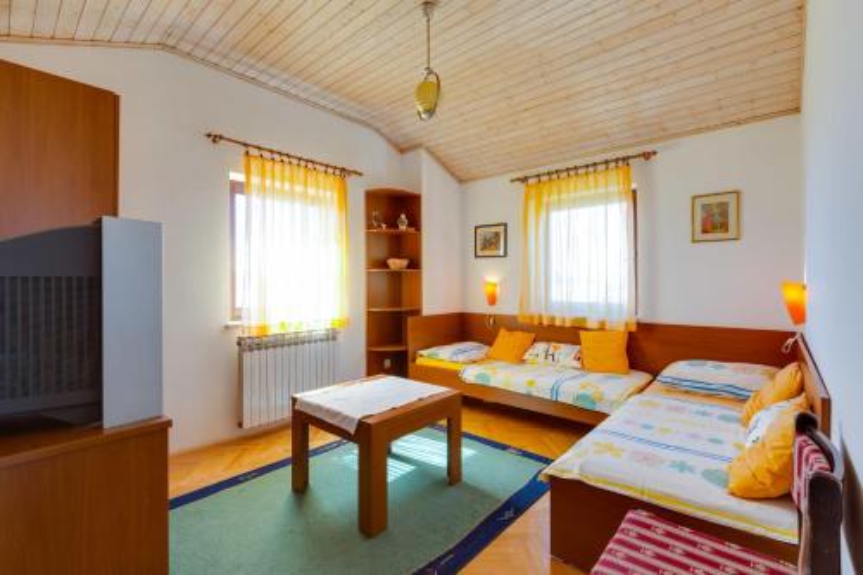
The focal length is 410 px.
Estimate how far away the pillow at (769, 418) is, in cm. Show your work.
Edge pixels: (788, 400), (746, 446)
Physical size ≈ 28.2 cm
Size in the image = √((788 − 746)² + (446 − 400)²) = 62 px
Depth = focal length × physical size / size in the image = 410 × 28.2 / 62 = 186.5 cm
